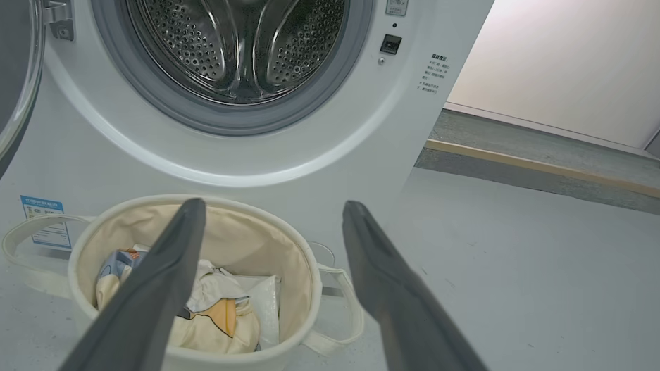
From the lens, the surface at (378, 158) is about 534 millimetres away.
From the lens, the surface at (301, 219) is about 586 millimetres away.
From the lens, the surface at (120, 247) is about 470 millimetres away.
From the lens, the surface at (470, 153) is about 1375 millimetres away.
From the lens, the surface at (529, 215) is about 1300 millimetres away.
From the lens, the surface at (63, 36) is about 380 millimetres away.
